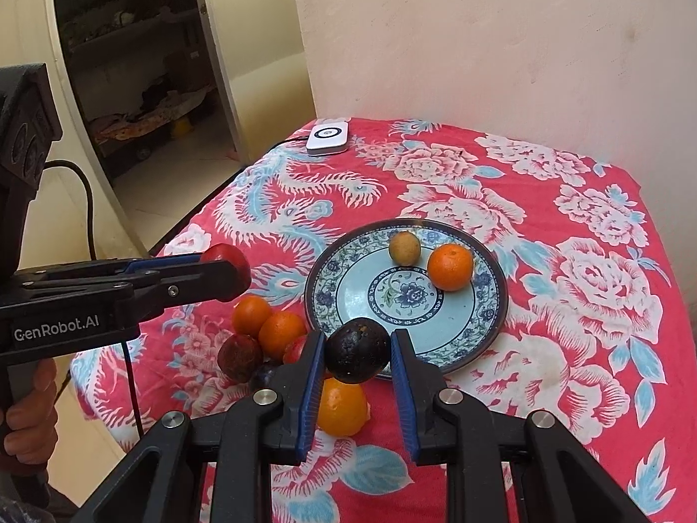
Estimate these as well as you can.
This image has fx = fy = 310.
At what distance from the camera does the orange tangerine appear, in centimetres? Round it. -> ~21 cm
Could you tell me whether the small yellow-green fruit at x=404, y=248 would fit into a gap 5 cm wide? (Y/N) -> Y
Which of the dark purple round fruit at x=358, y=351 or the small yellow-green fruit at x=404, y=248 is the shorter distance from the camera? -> The dark purple round fruit
